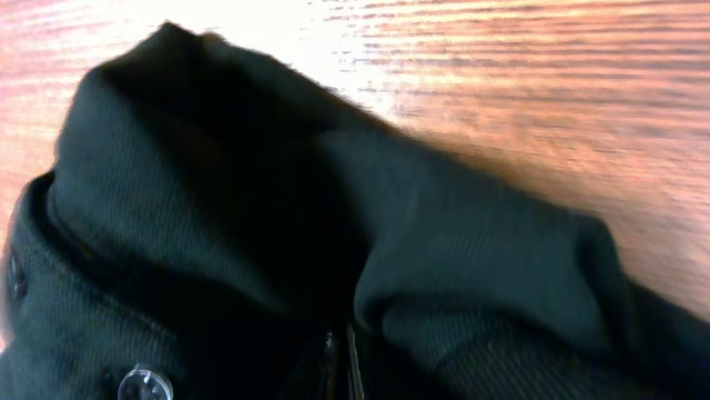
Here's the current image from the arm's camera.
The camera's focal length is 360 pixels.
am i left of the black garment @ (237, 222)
No
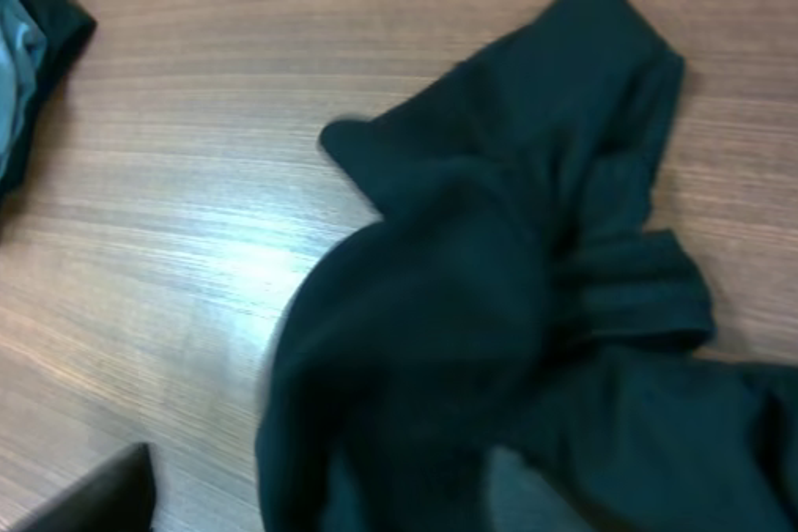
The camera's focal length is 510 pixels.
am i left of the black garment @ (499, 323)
Yes
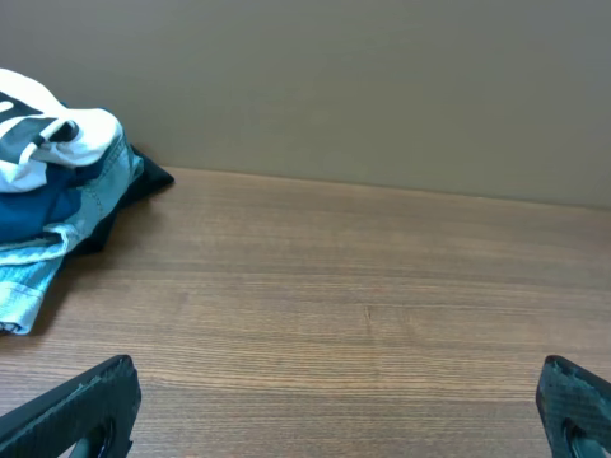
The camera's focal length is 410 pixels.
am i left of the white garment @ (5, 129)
No
